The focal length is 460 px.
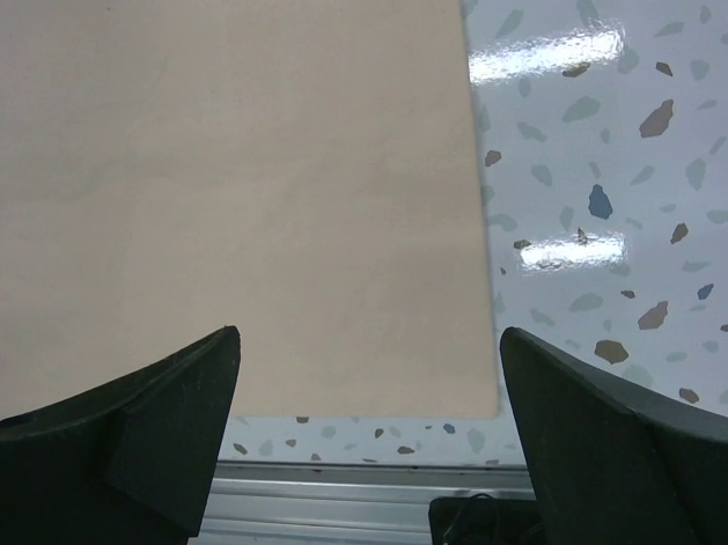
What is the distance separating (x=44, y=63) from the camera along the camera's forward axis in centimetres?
33.3

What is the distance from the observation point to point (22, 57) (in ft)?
1.103

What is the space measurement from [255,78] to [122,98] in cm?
10.5

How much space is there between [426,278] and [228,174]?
156mm

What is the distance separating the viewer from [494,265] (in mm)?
298

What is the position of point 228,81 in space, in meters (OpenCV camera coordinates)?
(-0.090, -0.126, 0.304)

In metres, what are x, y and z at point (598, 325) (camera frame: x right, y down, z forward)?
(0.154, 0.035, 0.292)

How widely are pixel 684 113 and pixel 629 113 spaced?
0.029 meters

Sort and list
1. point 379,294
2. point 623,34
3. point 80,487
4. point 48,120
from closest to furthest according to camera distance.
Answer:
point 80,487 → point 623,34 → point 379,294 → point 48,120

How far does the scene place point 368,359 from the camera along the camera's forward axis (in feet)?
1.111

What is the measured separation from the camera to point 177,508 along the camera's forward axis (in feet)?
0.333

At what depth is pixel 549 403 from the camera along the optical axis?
0.106m

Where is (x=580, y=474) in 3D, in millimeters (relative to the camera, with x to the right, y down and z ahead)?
(44, 41, 90)

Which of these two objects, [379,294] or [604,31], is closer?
[604,31]

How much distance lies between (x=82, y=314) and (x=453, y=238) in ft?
1.054

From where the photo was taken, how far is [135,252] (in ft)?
1.186

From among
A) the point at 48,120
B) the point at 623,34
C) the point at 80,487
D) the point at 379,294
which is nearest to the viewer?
the point at 80,487

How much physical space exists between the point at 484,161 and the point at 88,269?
32.4 centimetres

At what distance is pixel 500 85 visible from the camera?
267mm

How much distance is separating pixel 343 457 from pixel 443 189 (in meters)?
0.233

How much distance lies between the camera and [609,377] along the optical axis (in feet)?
0.319

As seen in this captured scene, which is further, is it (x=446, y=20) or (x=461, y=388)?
(x=461, y=388)
